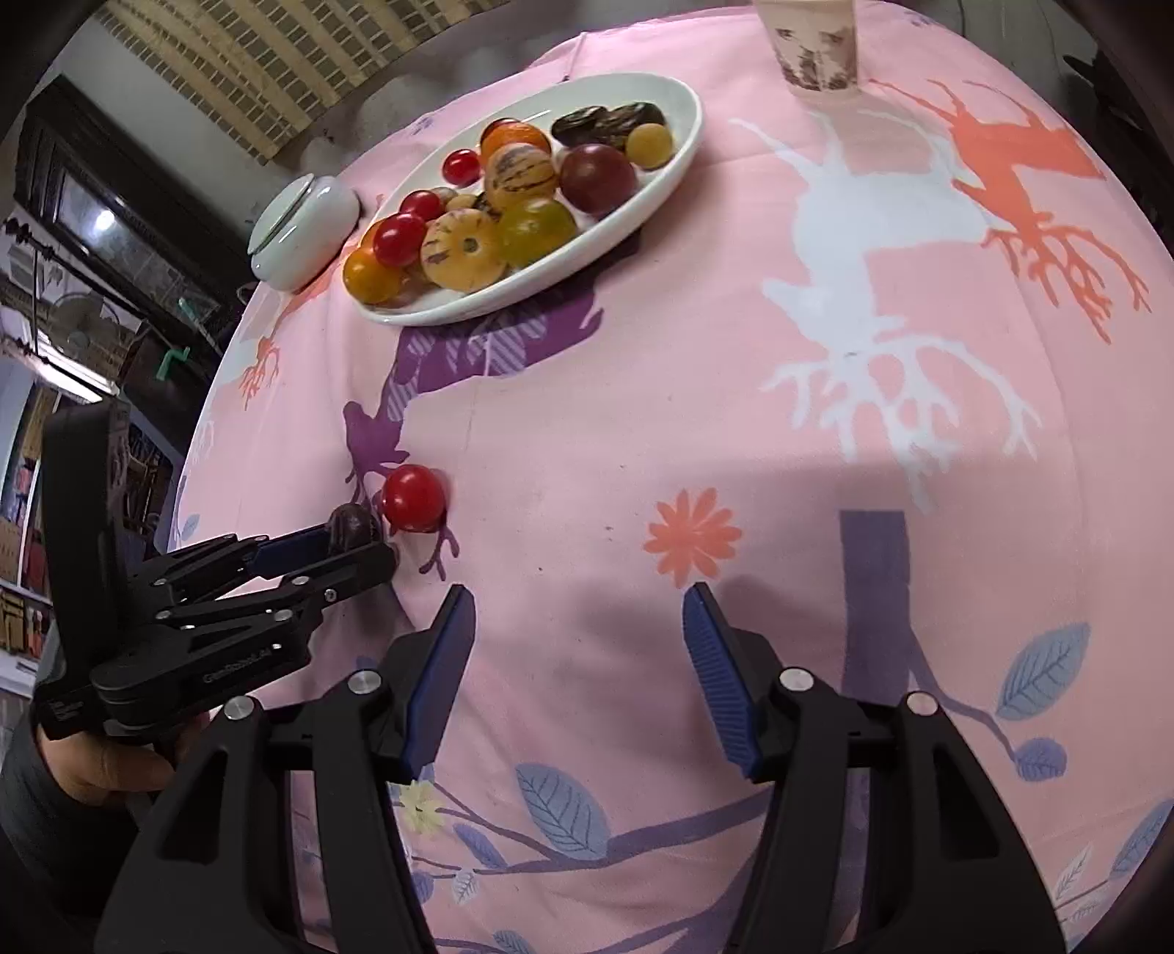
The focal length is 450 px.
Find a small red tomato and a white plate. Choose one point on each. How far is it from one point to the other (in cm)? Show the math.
Small red tomato: pixel (413, 505), depth ≈ 18.3 cm
White plate: pixel (601, 240), depth ≈ 17.5 cm
Difference in the image plane ≈ 13.9 cm
Depth difference = 18.3 - 17.5 = 0.8 cm
Straight-line distance = √(difference in the image plane² + depth difference²) = √(13.9² + 0.8²) = 13.9 cm
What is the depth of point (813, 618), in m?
0.12
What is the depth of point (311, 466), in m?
0.26
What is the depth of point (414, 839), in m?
0.15
